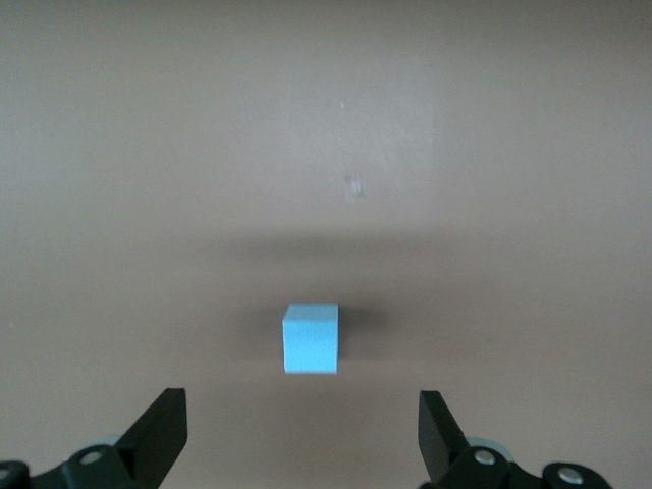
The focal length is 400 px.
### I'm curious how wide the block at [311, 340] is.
Approximately 6.2 cm.

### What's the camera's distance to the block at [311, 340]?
Looks like 42.9 cm.

